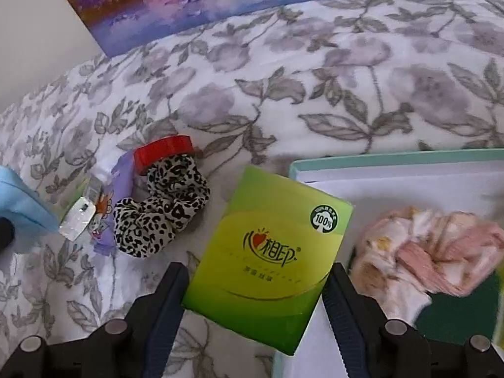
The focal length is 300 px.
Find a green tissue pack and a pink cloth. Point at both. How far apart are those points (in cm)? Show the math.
Green tissue pack: at (270, 236), depth ≈ 10.9 cm
Pink cloth: at (433, 251), depth ≈ 13.0 cm
Difference across the image ≈ 8.5 cm
Depth difference = 13.0 - 10.9 = 2.1 cm
Distance = sqrt(difference across the image^2 + depth difference^2) = sqrt(8.5^2 + 2.1^2) = 8.8 cm
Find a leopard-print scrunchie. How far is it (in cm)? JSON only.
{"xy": [162, 207], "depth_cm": 23.1}
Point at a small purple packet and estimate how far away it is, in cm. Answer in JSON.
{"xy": [103, 217], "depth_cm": 24.2}
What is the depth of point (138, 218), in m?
0.230
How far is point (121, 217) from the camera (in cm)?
22.2
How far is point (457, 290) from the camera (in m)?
0.116
